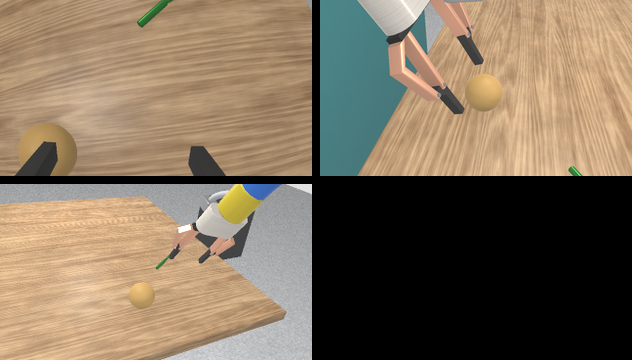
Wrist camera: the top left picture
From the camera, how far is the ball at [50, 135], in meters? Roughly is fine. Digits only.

0.20

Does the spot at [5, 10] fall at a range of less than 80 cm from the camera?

yes

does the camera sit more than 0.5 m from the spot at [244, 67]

no

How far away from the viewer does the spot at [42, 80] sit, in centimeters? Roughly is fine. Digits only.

28

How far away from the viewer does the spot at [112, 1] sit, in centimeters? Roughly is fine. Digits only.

30

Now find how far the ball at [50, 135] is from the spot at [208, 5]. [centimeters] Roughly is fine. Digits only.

25

